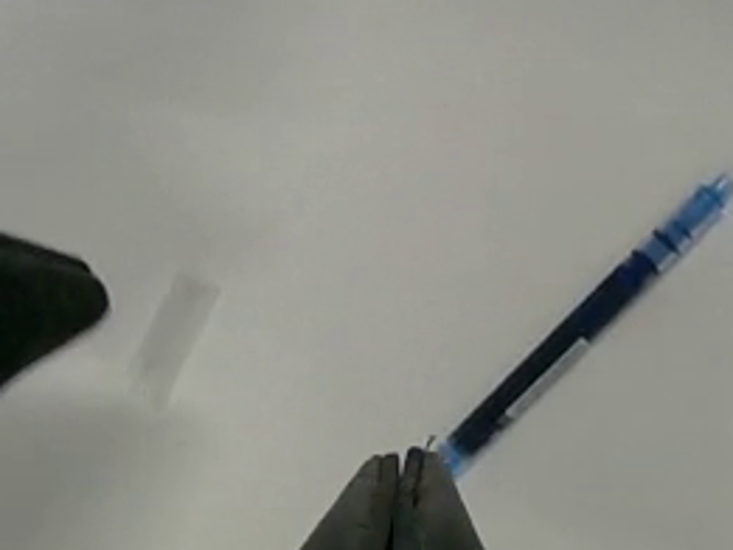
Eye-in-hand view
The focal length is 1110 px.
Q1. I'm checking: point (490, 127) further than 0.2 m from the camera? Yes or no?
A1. Yes

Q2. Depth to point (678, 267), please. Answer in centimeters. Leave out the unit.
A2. 29.8

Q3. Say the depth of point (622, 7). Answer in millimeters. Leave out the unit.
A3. 329

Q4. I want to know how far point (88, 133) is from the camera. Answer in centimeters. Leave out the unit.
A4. 40.5

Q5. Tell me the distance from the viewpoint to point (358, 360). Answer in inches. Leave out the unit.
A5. 13.1

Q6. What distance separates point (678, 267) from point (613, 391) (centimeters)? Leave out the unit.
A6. 3.8

